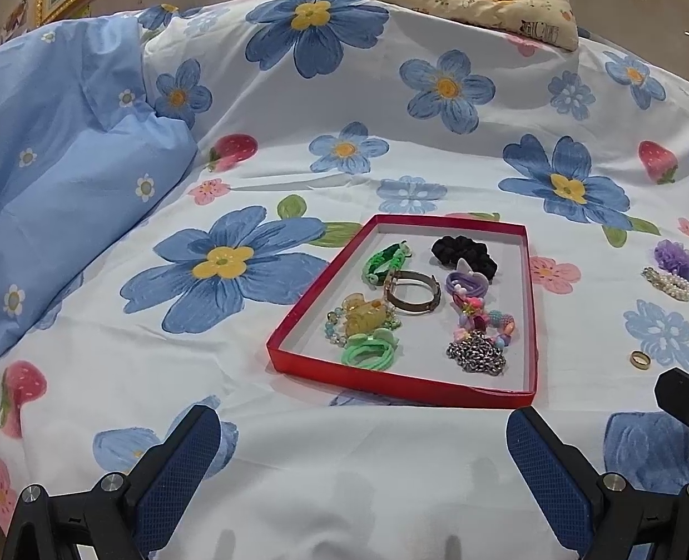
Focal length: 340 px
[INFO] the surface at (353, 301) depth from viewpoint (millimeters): 316
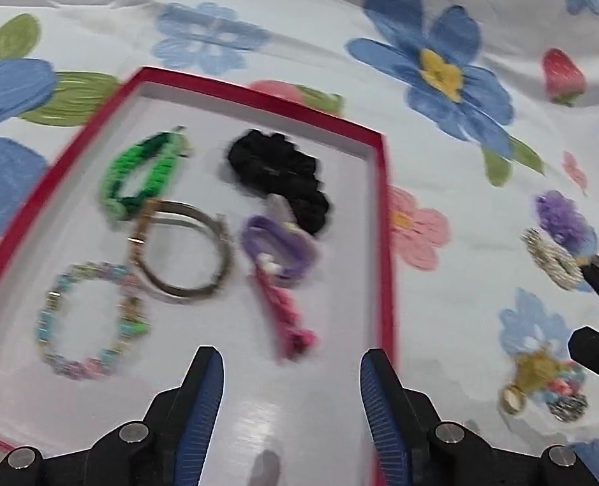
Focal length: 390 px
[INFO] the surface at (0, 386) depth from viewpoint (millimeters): 138
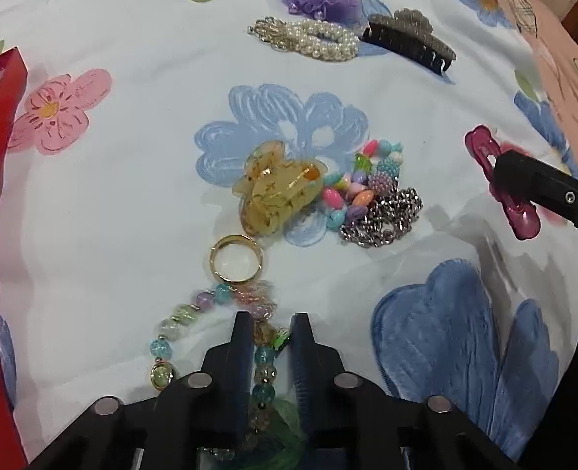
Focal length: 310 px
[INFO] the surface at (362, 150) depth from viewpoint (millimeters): 178
